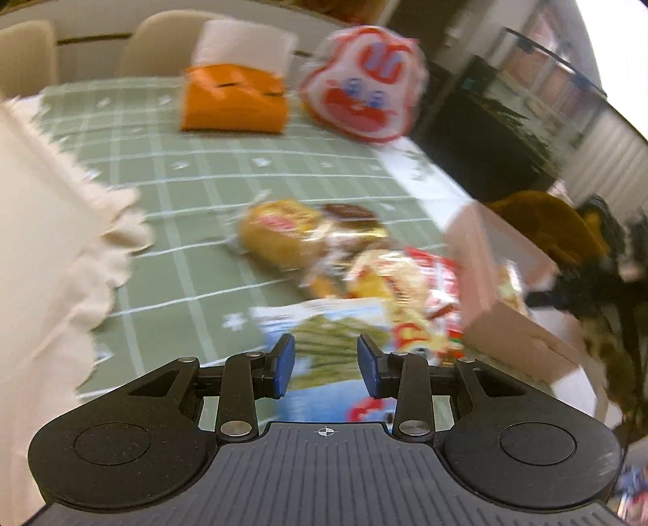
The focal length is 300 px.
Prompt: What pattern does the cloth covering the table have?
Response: It has a grid of pale lines on green, with small white star or flower shapes.

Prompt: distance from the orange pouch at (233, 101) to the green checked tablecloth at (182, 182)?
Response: roughly 0.14 m

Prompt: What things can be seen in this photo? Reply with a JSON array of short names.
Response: ["tablecloth", "tissue pack", "round pink and white package", "snack packages", "pink box", "ruffled cream fabric", "chairs", "glass tank", "black gripper"]

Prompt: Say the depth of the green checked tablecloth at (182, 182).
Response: roughly 0.27 m

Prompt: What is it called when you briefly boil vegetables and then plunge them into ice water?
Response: Blanching

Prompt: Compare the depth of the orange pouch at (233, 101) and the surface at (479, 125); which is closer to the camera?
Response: the orange pouch at (233, 101)

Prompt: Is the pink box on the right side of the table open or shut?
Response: Open

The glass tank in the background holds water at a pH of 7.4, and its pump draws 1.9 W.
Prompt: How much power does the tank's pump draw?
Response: The tank's pump draws 1.9 W.

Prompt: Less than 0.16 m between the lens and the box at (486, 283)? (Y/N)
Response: N

